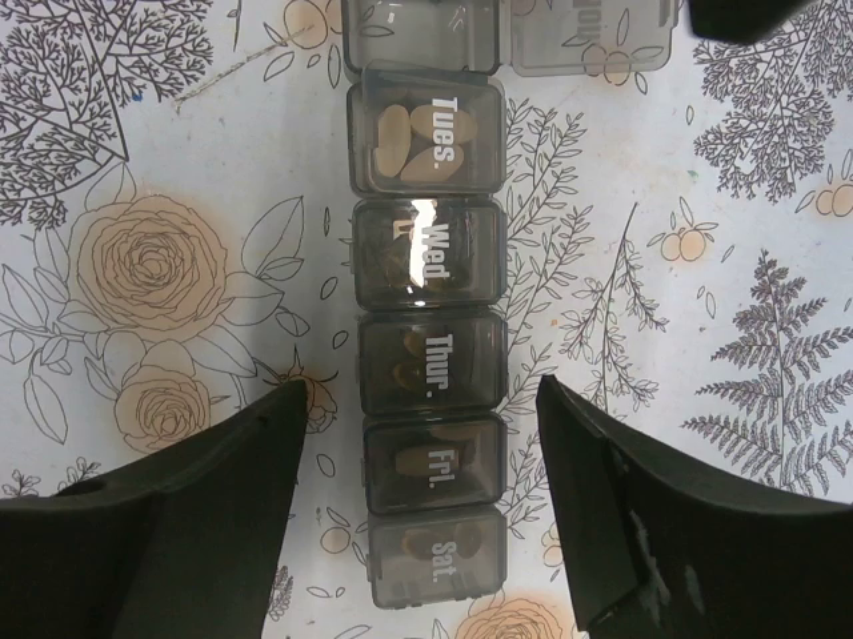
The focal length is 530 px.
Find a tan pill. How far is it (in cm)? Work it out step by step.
Pixel: (424, 169)
Edges: (404, 168), (461, 162)
Apparent size = √((461 - 404)² + (168 - 162)²) = 57 px
Physical size ≈ 1.4 cm
Distance = focal length · physical size / apparent size = 530 · 1.4 / 57 = 13.0 cm
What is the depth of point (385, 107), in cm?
12.4
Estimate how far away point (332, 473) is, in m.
0.161
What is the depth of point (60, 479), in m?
0.146
